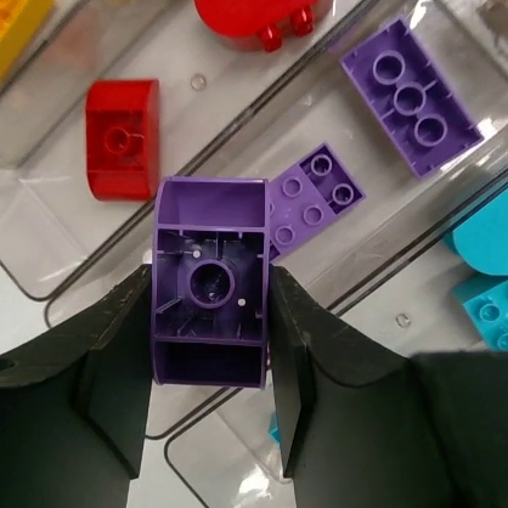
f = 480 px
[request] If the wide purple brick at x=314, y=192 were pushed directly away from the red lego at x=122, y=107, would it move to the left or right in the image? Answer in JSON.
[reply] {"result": "right"}
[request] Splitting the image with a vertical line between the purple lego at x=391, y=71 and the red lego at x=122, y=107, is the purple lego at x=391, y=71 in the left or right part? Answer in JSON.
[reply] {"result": "right"}
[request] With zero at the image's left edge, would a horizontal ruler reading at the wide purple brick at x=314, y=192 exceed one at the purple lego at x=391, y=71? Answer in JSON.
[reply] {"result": "no"}
